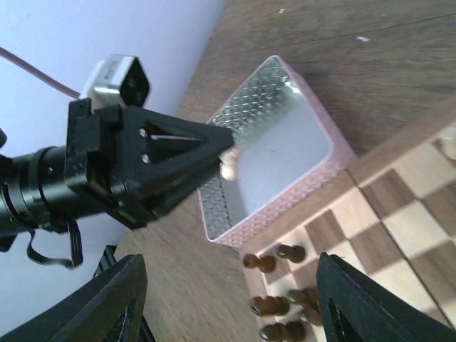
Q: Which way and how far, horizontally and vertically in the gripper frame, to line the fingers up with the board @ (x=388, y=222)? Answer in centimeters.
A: 11.6 to the right and 4.9 down
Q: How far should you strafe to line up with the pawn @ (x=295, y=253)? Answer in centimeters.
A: 5.6 to the right
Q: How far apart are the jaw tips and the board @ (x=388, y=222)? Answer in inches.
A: 6.3
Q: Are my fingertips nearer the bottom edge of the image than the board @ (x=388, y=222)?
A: yes
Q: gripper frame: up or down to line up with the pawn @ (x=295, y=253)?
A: down
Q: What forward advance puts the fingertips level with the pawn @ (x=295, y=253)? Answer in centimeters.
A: 11.6
